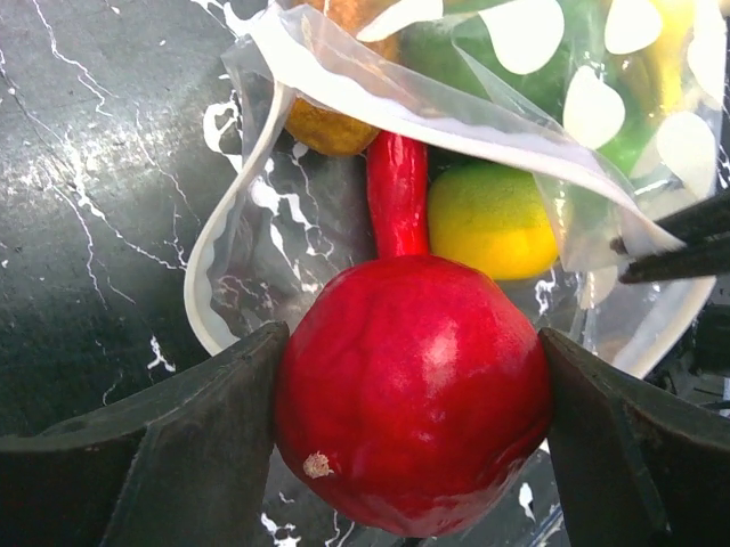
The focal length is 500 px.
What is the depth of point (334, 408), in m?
0.103
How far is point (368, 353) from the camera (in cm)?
10.4
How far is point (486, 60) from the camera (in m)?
0.142
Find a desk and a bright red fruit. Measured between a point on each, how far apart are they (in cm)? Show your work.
Desk: pixel (58, 171), depth ≈ 17.6 cm
Bright red fruit: pixel (412, 399), depth ≈ 10.0 cm
Offset across the image ≈ 14.4 cm
Depth offset = 17.6 − 10.0 = 7.6 cm
Straight-line distance = √(offset across the image² + depth offset²) = √(14.4² + 7.6²) = 16.3 cm
